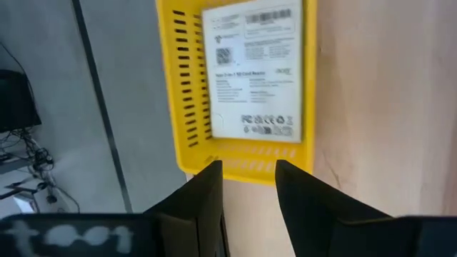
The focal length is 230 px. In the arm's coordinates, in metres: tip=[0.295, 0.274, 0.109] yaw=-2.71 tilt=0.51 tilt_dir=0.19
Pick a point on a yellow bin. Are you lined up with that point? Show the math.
Yellow bin: at (250, 156)
Going straight down, the gripper lands at: (295, 132)
Offset right in the image ≈ -0.035 m
Offset up in the image ≈ -0.023 m
Image right, in the arm's axes = (cos(yaw), sin(yaw)) = (cos(-2.71), sin(-2.71)) = (-0.908, -0.418)
Image up, in the arm's axes = (-sin(yaw), cos(yaw)) = (0.418, -0.908)
Move = offset right · image right + offset up · image up = -0.035 · (-0.908, -0.418) + (-0.023) · (0.418, -0.908) = (0.022, 0.036) m
Goal = tip + move = (0.295, 0.274) + (0.022, 0.036) = (0.317, 0.310) m
Length of the move = √(0.022² + 0.036²) = 0.042 m
Lined up (within 0.02 m)? 0.042 ≥ 0.02, so no
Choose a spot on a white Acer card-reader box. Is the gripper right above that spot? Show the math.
White Acer card-reader box: at (251, 28)
Going straight down, the gripper lands at: (295, 132)
Offset right in the image ≈ -0.036 m
Offset up in the image ≈ 0.079 m
Image right, in the arm's axes = (cos(yaw), sin(yaw)) = (cos(-2.71), sin(-2.71)) = (-0.908, -0.418)
Image up, in the arm's axes = (-sin(yaw), cos(yaw)) = (0.418, -0.908)
Move = offset right · image right + offset up · image up = -0.036 · (-0.908, -0.418) + 0.079 · (0.418, -0.908) = (0.066, -0.057) m
Goal = tip + move = (0.295, 0.274) + (0.066, -0.057) = (0.361, 0.217) m
Length of the move = √(0.066² + (-0.057)²) = 0.087 m
Lined up (within 0.02 m)? 0.087 ≥ 0.02, so no
